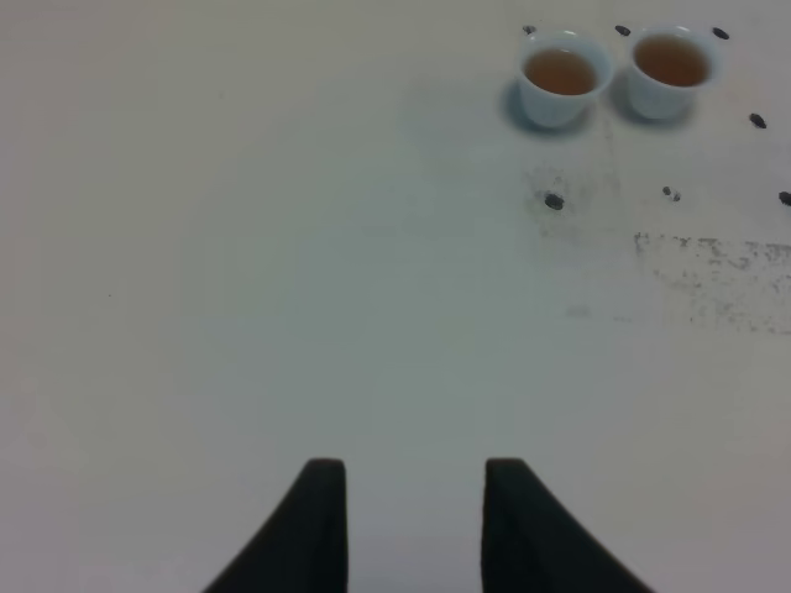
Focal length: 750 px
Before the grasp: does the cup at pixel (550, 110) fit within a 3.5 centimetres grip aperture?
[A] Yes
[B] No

[B] No

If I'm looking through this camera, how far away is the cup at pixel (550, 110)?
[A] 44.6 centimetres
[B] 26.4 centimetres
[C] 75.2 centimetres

[A] 44.6 centimetres

